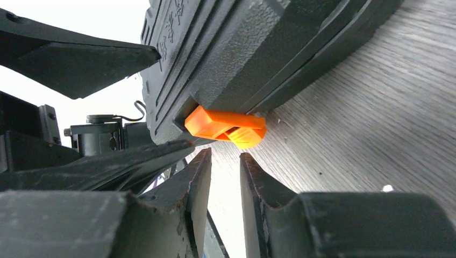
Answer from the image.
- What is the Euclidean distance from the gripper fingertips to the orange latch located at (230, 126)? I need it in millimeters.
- About 19 millimeters straight-line.
